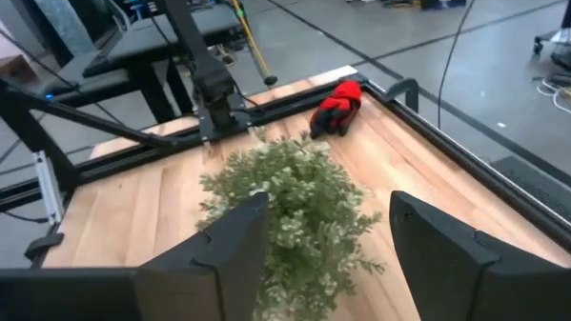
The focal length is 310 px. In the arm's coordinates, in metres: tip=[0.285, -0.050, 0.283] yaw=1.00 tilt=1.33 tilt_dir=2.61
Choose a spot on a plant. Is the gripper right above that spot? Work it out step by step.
Plant: at (316, 224)
Where the gripper would land: below the image
Offset right in the image ≈ -0.021 m
Offset up in the image ≈ 0.107 m
Image right, in the arm's axes = (cos(yaw), sin(yaw)) = (cos(1.00), sin(1.00)) = (0.540, 0.841)
Image up, in the arm's axes = (-sin(yaw), cos(yaw)) = (-0.841, 0.540)
Move = offset right × image right + offset up × image up = -0.021 × (0.540, 0.841) + 0.107 × (-0.841, 0.540) = (-0.101, 0.040) m
Goal = tip + move = (0.285, -0.050) + (-0.101, 0.040) = (0.184, -0.010) m
Distance to move = √((-0.101)² + 0.040²) = 0.109 m
Lined up (within 0.02 m)? 0.109 ≥ 0.02, so no
